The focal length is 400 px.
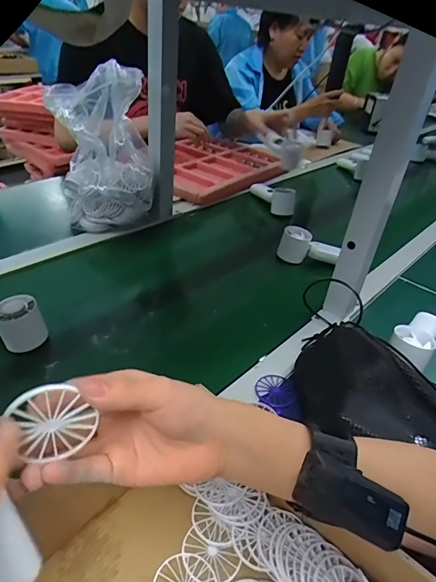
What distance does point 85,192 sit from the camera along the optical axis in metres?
0.753

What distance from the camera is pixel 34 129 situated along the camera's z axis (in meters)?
1.643

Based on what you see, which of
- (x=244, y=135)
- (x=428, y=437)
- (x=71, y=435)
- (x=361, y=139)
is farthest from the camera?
(x=361, y=139)

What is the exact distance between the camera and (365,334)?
481 mm

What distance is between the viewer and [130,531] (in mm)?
348

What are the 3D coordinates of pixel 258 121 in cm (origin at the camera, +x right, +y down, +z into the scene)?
(10.4, -43.8, 103.0)

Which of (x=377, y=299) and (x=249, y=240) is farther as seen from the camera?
(x=249, y=240)

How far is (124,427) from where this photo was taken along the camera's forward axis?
0.273 metres

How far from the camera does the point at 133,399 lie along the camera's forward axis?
235mm

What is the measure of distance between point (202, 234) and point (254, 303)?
232mm

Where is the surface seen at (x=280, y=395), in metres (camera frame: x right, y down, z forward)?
(0.077, 0.127, 0.487)

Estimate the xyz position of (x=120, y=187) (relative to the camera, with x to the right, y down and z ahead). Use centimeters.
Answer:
(-17.5, -18.5, 71.5)

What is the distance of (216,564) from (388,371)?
254 mm

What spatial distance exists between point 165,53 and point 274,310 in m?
0.638

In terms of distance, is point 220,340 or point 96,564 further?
point 220,340

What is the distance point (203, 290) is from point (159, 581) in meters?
0.828

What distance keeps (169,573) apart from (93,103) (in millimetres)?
718

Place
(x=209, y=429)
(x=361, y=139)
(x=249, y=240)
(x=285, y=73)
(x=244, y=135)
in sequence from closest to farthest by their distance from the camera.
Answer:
(x=209, y=429)
(x=249, y=240)
(x=244, y=135)
(x=285, y=73)
(x=361, y=139)

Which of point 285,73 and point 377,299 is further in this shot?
point 285,73

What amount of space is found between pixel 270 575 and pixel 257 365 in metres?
0.249

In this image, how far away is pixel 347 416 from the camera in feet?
1.330

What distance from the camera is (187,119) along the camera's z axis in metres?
1.104

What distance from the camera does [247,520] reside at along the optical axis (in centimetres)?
35.0
